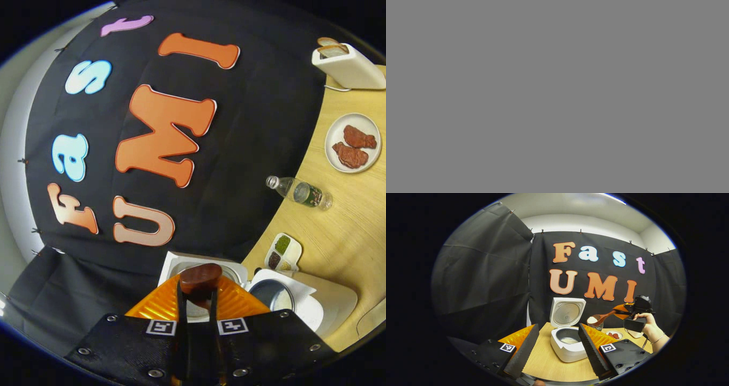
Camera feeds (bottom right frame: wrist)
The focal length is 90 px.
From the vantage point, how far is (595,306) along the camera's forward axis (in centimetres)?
84.3

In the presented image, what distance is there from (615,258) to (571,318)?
0.877 m

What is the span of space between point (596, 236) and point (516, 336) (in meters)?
1.193

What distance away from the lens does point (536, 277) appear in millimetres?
998

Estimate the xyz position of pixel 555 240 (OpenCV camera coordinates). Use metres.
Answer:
(-0.031, -0.698, 0.892)

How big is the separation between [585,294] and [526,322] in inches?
35.08

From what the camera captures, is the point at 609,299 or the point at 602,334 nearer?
the point at 602,334

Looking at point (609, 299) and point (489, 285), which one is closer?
point (489, 285)

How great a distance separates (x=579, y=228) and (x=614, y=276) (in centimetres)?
86.7

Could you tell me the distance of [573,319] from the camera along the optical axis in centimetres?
53.1

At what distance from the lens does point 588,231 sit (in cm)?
82.4

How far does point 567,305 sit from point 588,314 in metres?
0.508

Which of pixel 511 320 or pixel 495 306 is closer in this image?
pixel 495 306

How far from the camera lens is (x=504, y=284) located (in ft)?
2.110

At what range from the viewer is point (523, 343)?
0.259 feet

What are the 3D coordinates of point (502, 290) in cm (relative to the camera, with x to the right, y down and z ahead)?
(-47.6, -0.8, 62.4)

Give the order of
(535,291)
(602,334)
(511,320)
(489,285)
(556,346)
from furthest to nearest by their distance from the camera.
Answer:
(535,291)
(511,320)
(489,285)
(556,346)
(602,334)

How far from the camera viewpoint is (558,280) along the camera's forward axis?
0.915m

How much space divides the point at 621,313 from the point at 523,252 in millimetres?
1051

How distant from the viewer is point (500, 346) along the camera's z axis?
0.057 m

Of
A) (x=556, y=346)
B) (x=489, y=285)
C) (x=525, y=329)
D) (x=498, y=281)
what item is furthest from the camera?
(x=498, y=281)

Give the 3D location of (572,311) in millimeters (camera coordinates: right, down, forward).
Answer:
(89, 147, 512)

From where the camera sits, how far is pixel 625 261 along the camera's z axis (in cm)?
73.3
